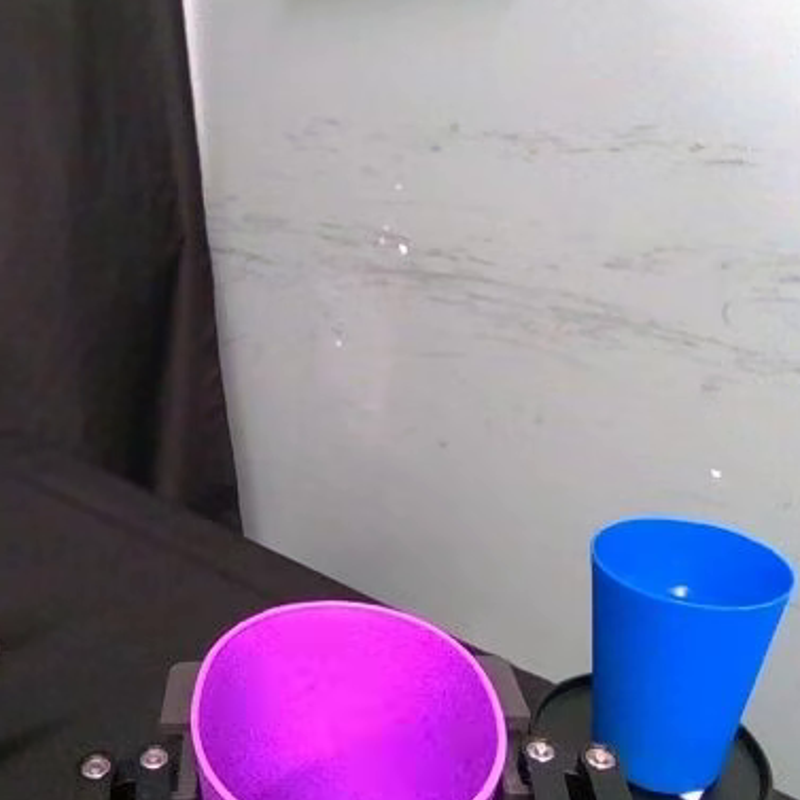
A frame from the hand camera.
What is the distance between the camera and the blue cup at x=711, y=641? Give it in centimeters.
25.8 cm.
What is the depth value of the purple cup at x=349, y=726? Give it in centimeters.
Depth: 16.6 cm.
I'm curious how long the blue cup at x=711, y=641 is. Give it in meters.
It's 0.093 m long.
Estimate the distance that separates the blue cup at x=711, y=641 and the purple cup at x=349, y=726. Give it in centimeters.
Somewhere around 15.2 cm.
